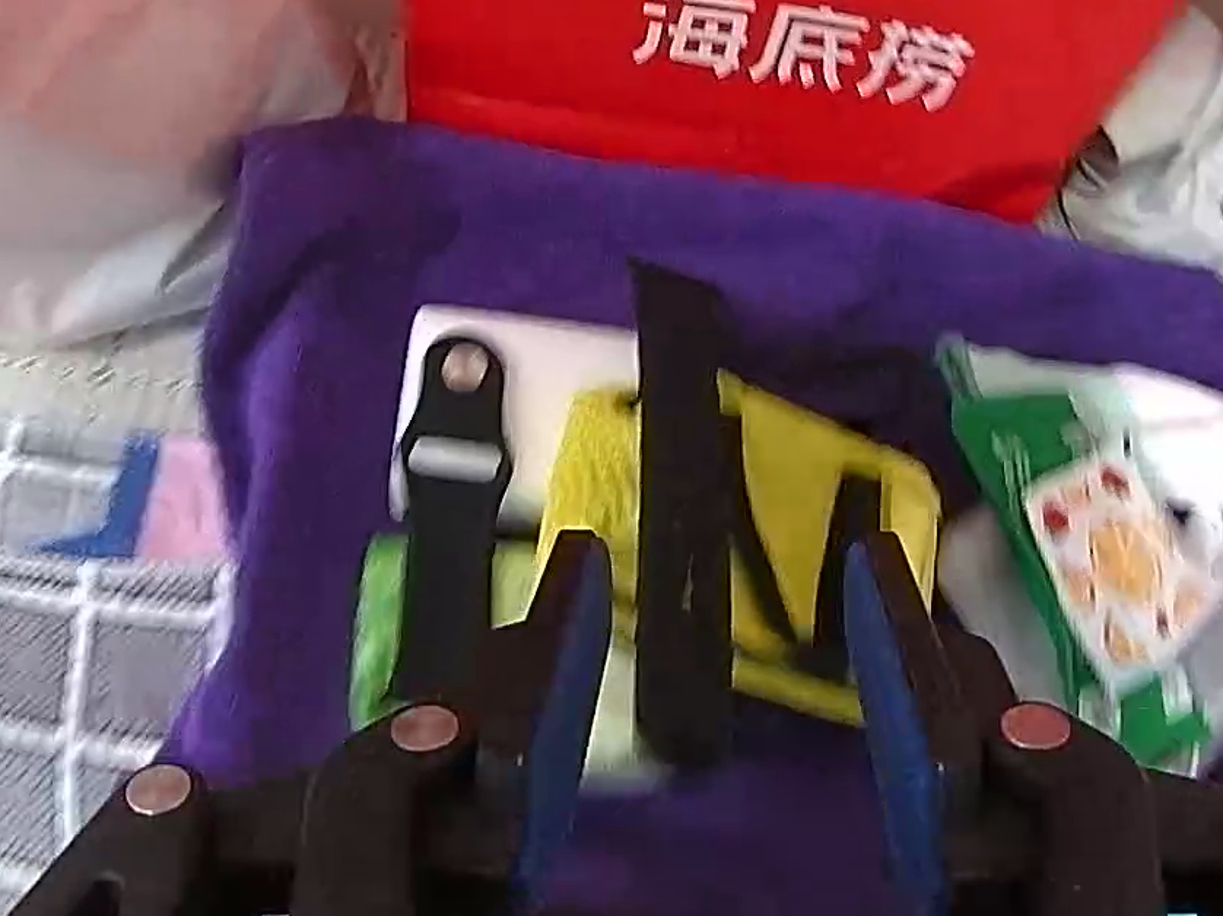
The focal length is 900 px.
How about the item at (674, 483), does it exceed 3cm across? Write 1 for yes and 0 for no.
0

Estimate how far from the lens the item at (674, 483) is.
roughly 19.0cm

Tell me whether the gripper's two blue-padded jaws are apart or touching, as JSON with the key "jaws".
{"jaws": "apart"}

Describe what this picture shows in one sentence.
A black gripper with blue-padded jaws reaches over a purple cloth holding black straps, yellow and green items, a white object and a green and white packet, with a red bag bearing white Chinese characters behind.

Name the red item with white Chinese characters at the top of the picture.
a red bag

